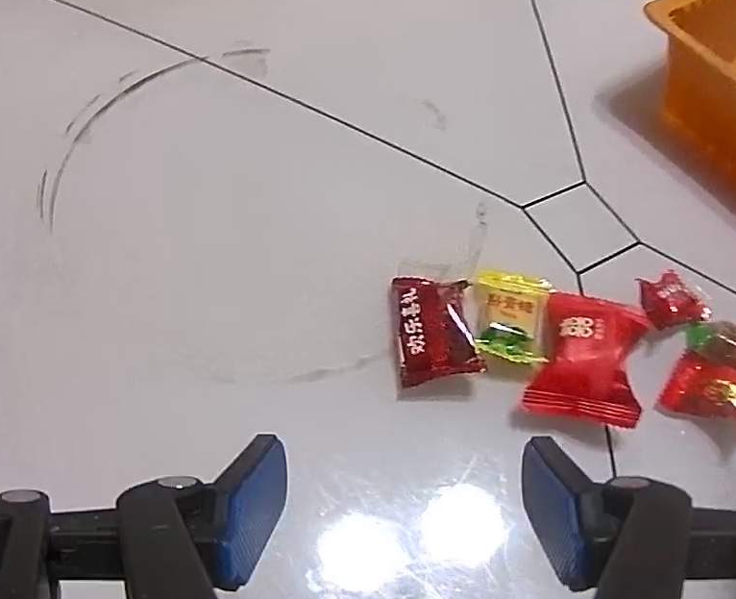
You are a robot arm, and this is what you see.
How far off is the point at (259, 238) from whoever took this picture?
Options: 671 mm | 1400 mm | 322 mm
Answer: 322 mm
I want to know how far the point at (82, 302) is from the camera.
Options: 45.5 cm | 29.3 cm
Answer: 29.3 cm
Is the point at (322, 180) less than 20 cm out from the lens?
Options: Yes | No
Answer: No
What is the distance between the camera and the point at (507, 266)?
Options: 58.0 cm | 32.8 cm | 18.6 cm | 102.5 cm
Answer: 32.8 cm
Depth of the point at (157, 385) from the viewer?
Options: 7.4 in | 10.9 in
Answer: 10.9 in
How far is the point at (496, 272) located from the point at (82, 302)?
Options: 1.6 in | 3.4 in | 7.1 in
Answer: 7.1 in
